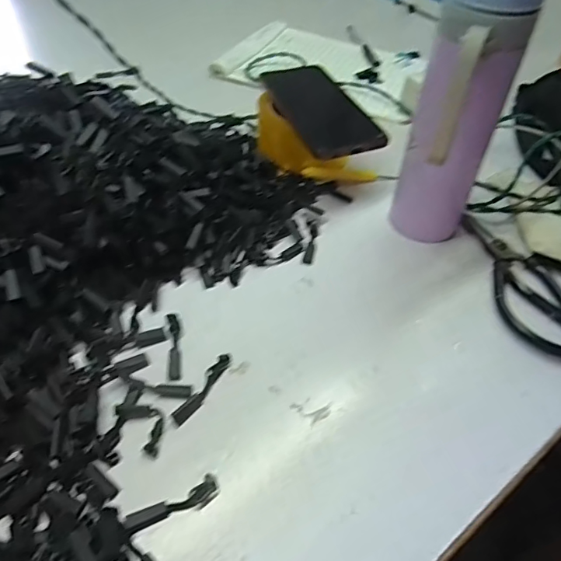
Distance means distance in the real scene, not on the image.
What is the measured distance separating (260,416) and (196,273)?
140 mm

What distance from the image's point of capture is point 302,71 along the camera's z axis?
0.522 metres

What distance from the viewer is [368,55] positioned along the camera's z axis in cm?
69.5

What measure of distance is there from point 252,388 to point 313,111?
0.291 metres

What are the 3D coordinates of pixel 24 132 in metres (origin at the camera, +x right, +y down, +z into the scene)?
(-0.194, -0.112, 0.368)

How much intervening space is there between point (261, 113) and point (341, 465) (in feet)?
1.155

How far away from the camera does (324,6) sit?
0.851 meters

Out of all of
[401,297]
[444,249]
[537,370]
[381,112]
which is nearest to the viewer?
[537,370]

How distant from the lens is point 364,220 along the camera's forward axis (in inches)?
18.17

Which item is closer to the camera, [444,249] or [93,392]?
[93,392]

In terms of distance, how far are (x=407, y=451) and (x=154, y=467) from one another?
0.161m

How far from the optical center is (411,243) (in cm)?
44.7

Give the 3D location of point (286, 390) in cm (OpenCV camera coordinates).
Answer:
(0.4, 7.7, 34.0)

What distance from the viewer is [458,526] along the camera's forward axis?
11.22 inches

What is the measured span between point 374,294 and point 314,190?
0.466ft

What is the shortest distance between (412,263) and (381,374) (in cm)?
12.5

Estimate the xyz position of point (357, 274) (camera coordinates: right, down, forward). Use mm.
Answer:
(65, -5, 415)

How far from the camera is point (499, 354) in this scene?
36.9 centimetres

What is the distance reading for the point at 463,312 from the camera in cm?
39.2

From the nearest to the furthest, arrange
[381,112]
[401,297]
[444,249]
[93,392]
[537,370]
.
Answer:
[93,392] → [537,370] → [401,297] → [444,249] → [381,112]

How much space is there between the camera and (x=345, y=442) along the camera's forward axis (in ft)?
1.035

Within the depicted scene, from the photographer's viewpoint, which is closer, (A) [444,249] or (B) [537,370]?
(B) [537,370]

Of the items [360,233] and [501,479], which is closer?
[501,479]
